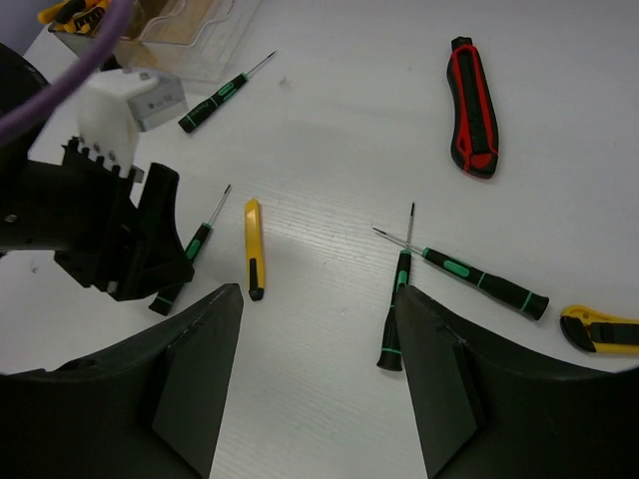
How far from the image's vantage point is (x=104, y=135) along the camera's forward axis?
0.769 ft

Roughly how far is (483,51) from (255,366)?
376mm

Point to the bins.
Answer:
[205, 50]

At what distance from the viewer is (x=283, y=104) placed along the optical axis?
17.16 inches

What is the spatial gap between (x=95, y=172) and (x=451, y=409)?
9.62 inches

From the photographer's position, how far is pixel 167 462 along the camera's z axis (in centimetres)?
8.1

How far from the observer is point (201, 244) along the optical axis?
0.388m

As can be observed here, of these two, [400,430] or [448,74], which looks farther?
[448,74]

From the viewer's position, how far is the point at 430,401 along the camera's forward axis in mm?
101

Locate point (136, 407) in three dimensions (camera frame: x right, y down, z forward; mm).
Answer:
(-31, 29, 68)

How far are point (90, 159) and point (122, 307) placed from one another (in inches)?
7.61

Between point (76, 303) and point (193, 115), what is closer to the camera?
point (76, 303)

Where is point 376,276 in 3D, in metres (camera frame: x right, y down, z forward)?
(0.052, 0.033, 0.334)

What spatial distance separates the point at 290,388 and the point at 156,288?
0.133 metres

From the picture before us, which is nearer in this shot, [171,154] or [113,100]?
[113,100]

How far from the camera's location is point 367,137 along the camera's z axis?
39.0 centimetres

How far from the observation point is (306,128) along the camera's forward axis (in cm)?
41.5

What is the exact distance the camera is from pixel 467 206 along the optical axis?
0.337 meters
